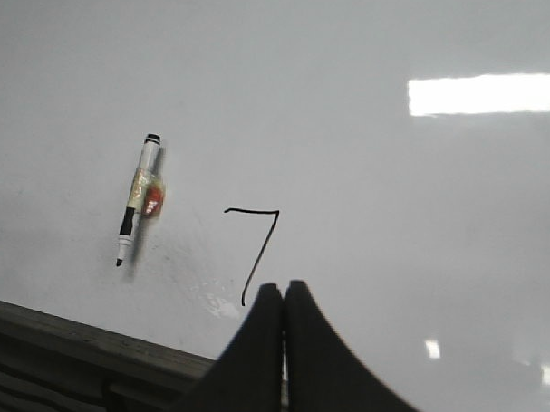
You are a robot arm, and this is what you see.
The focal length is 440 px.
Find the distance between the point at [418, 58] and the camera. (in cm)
It's roughly 37.7 cm from the lens.
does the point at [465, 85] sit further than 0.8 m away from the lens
No.
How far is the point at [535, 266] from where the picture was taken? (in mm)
I'd say 304 mm.
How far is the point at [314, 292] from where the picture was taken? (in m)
The point at [314, 292] sits about 0.365 m away.
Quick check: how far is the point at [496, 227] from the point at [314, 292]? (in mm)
approx 146 mm
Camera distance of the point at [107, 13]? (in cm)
That's 57.2 cm.
